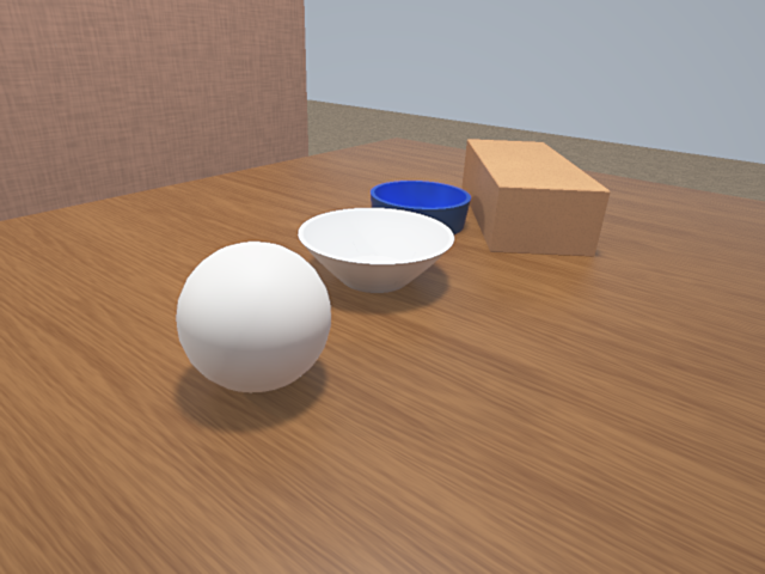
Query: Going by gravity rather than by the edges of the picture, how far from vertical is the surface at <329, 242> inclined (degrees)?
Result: 41
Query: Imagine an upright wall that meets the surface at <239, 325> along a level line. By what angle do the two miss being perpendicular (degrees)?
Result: 64
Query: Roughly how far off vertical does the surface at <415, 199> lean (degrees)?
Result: 8
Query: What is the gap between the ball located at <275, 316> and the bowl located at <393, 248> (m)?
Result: 0.043
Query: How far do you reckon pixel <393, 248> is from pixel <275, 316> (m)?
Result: 0.180
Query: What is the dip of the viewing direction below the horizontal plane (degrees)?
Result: 27
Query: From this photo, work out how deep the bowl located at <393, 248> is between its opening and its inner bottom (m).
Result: 0.027
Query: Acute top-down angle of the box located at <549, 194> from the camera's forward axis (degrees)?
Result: 0
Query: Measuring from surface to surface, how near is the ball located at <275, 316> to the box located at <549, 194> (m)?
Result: 0.186
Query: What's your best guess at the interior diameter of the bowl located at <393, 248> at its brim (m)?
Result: 0.095
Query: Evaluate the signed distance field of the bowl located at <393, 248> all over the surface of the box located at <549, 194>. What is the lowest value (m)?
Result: 0.053
